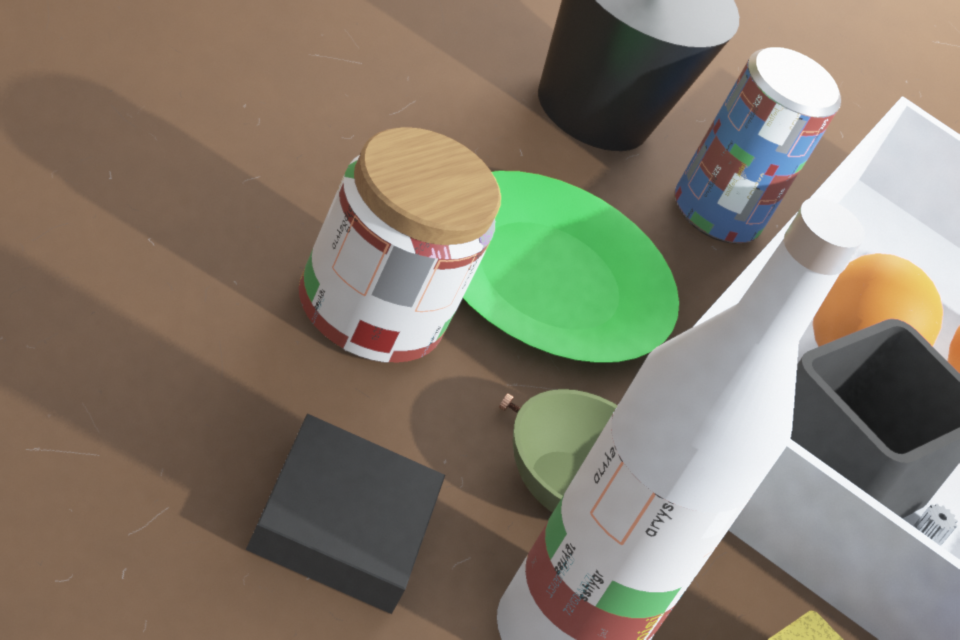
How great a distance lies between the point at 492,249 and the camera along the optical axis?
4.067ft

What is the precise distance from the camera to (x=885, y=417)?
123.2 cm

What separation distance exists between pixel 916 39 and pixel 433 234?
0.711 metres

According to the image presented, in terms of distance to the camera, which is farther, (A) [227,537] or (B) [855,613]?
(B) [855,613]

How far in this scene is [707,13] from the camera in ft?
4.352

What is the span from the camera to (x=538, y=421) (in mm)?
1124

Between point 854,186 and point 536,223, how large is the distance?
0.291 meters

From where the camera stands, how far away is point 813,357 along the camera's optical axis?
1.150 meters

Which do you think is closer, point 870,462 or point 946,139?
point 870,462

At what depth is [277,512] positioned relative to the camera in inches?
39.41

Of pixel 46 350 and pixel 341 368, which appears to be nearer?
pixel 46 350

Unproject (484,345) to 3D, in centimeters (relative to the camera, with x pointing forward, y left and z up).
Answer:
(118.0, -0.3, -1.5)

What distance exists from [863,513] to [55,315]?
45.1cm

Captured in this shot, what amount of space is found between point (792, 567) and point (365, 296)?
0.287m

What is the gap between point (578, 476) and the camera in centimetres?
96.9

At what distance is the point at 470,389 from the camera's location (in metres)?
1.149

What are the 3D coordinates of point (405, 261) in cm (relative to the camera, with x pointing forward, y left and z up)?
(107.8, 4.0, 3.2)
